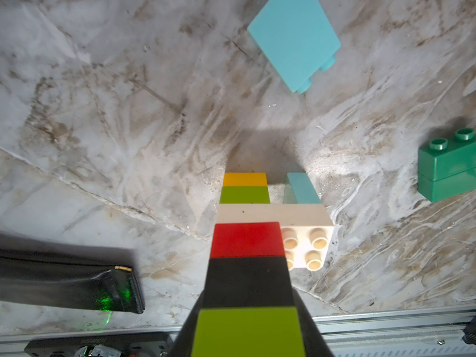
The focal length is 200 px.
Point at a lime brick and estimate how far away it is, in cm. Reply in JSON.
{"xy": [226, 341], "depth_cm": 5.6}
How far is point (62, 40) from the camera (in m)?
0.114
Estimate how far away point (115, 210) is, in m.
0.173
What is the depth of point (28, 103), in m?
0.131
